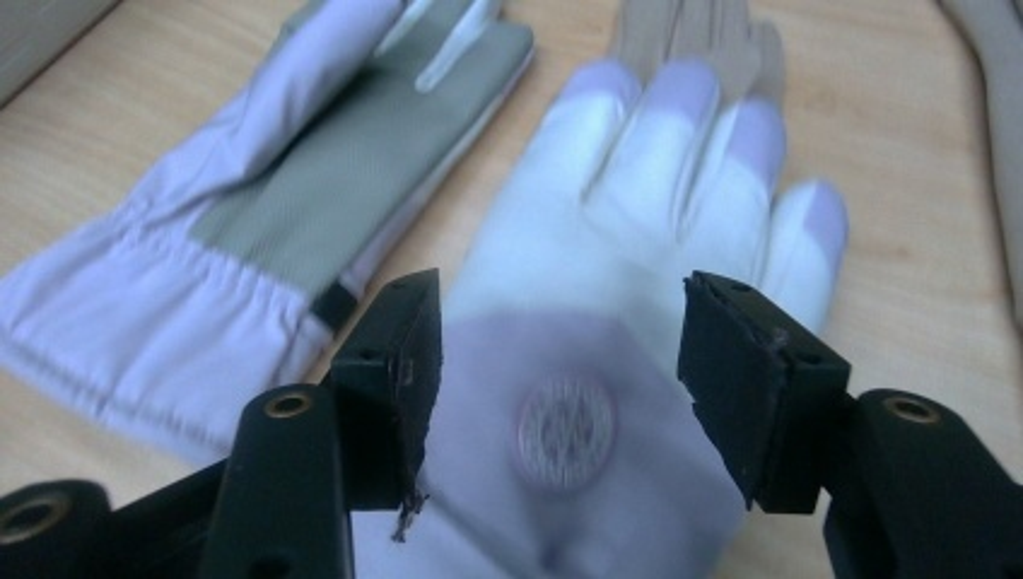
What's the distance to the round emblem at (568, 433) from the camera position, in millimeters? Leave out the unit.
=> 133
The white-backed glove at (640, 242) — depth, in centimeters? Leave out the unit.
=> 15
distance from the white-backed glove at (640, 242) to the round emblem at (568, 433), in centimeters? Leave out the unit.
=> 6
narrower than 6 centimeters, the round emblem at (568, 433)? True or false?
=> true
